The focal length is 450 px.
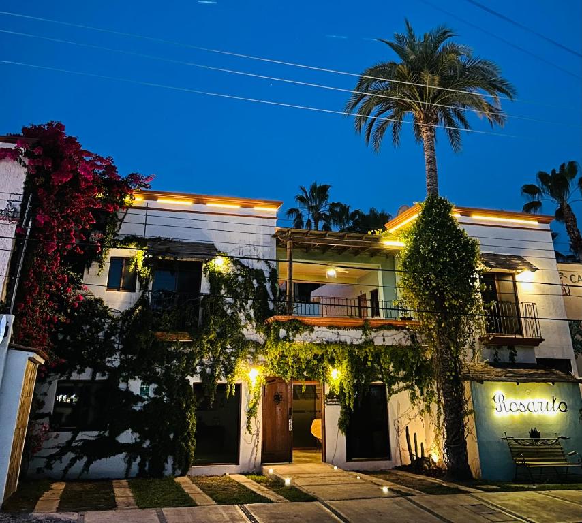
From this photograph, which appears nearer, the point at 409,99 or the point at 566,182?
the point at 409,99

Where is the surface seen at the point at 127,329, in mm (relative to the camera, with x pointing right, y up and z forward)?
(-4245, -1756, 11758)

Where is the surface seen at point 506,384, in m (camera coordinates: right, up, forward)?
(5.56, -3.18, 11.73)

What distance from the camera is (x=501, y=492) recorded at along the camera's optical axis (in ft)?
30.3

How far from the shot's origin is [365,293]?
645 inches

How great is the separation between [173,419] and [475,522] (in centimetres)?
722

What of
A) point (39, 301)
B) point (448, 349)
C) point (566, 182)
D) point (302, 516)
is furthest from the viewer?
point (566, 182)

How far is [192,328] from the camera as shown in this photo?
12023mm

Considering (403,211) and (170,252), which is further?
(403,211)

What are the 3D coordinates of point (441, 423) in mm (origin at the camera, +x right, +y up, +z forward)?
(4029, -4358, 12172)

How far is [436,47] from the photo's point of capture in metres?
13.3

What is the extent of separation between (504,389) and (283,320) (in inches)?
235

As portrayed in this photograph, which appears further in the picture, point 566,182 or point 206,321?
point 566,182

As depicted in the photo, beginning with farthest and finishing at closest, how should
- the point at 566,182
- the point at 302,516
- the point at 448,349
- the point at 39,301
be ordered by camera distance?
the point at 566,182 → the point at 448,349 → the point at 39,301 → the point at 302,516

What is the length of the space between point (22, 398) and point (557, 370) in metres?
13.8

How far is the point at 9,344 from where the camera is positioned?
307 inches

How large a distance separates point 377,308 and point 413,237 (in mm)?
2526

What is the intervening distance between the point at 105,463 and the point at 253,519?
5434mm

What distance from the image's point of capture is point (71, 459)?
10695 millimetres

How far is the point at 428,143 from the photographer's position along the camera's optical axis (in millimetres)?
13391

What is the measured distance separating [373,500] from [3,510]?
20.4ft

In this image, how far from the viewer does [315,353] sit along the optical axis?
41.1 ft

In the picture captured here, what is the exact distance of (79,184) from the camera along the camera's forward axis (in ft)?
33.5
